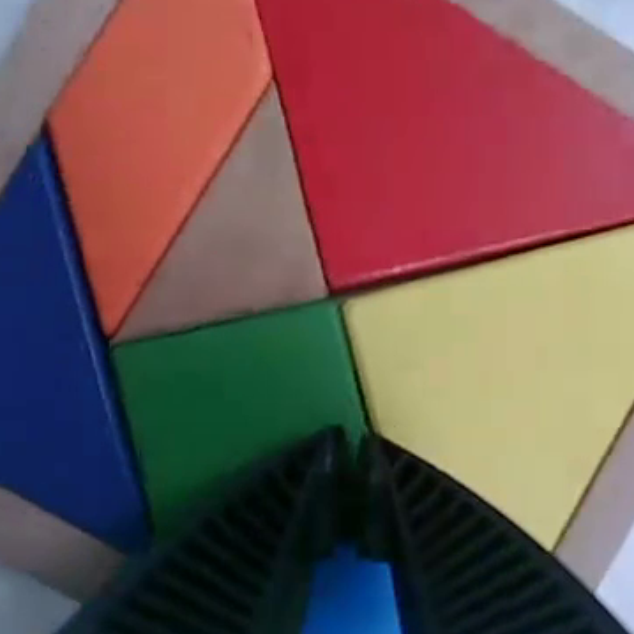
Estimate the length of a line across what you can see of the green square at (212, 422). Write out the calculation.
Actual span ≈ 3.6 cm
Edge pixels: (133, 442), (357, 388)
Span in the image = √((357 - 133)² + (442 - 388)²) = 230 px
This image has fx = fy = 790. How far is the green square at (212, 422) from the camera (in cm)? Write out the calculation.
Depth = focal length · actual span / span in the image = 790 · 3.6 / 230 = 12.4 cm
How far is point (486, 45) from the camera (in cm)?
13.0
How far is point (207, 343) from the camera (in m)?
0.124
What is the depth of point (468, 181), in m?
0.129
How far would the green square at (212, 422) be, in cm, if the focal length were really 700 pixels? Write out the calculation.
Depth = focal length · actual span / span in the image = 700 · 3.6 / 230 = 11.0 cm
